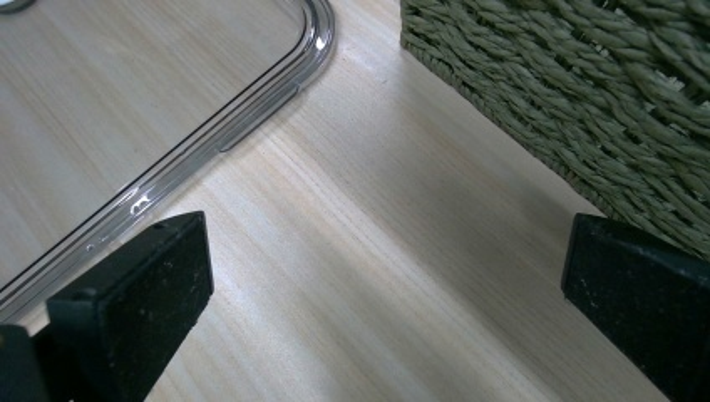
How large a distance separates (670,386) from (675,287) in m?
0.017

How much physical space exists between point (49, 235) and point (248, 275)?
0.086m

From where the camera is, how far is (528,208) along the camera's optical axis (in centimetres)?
13.3

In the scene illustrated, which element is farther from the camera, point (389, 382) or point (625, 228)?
point (389, 382)

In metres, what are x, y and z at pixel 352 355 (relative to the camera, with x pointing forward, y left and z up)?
(0.126, 0.001, -0.054)

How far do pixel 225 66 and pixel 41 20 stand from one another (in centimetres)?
10.1

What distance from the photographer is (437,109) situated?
14.6cm

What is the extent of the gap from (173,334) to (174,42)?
0.142 m

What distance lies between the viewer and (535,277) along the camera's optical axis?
0.127 metres

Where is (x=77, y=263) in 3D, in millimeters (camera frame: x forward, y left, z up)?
(142, 109, -25)

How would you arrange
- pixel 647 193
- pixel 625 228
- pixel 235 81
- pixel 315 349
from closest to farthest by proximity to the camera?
pixel 625 228 → pixel 647 193 → pixel 315 349 → pixel 235 81

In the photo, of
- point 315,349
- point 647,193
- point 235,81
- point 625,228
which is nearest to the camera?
point 625,228

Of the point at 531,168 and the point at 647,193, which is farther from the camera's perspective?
the point at 531,168

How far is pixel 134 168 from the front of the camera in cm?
15.1

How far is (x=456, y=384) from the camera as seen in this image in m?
0.121

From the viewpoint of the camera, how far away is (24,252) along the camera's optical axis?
5.75 inches

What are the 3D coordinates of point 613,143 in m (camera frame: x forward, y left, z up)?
(0.100, -0.072, 0.016)

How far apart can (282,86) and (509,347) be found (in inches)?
5.22

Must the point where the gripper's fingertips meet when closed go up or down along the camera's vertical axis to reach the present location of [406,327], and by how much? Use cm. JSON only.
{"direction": "down", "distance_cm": 3.8}

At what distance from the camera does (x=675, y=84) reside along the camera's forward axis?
0.078 meters

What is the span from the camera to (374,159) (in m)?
0.143

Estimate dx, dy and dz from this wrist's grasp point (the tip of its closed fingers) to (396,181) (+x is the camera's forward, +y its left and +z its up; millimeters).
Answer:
(28, -7, 14)

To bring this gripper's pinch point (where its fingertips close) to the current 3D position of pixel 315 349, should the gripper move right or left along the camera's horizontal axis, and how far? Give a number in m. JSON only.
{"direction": "left", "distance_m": 0.022}

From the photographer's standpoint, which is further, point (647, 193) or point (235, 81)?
point (235, 81)

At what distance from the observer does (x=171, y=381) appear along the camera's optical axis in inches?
5.08

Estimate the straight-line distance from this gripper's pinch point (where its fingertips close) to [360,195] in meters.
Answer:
0.030

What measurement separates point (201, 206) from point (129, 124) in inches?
2.06
